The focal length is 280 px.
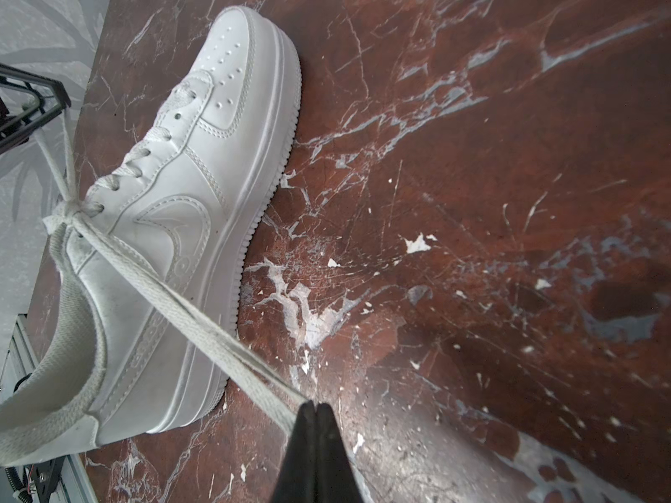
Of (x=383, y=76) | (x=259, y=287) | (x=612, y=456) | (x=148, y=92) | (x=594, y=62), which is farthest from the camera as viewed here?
(x=148, y=92)

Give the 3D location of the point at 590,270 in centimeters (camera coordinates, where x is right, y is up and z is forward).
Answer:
(9.5, -0.7, 11.5)

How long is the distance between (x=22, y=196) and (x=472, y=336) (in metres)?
0.80

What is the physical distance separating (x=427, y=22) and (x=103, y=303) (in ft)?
0.73

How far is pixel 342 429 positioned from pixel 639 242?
0.15 metres

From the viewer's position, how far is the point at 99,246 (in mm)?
129

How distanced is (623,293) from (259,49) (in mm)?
212

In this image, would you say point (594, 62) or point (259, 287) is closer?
point (594, 62)

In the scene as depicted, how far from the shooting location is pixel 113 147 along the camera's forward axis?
0.40 m

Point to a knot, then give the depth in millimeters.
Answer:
(69,213), 130 millimeters

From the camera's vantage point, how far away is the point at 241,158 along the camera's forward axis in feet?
0.57

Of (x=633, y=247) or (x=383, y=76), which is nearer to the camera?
(x=633, y=247)

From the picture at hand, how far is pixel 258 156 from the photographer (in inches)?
7.17

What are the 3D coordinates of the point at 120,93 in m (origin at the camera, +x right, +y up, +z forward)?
(-0.332, 0.229, 0.414)

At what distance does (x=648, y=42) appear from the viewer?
0.12m

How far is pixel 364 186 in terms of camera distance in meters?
0.17

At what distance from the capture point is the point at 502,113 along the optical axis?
0.455ft

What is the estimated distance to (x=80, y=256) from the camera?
0.13m
